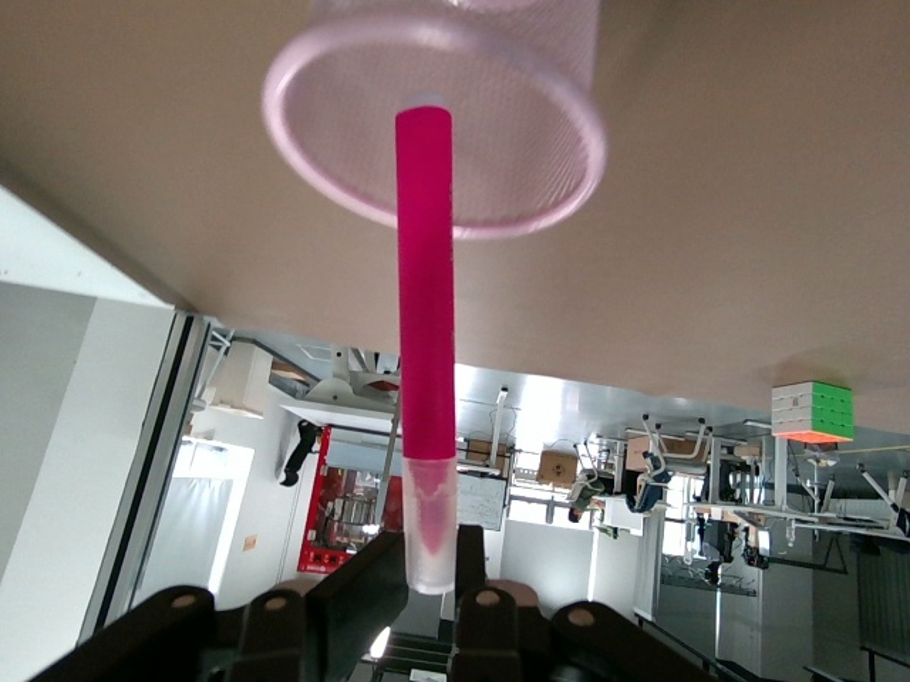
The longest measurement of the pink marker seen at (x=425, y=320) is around 12.2 cm.
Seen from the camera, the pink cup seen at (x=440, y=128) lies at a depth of 13.6 cm.
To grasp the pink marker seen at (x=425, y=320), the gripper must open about 1.3 cm.
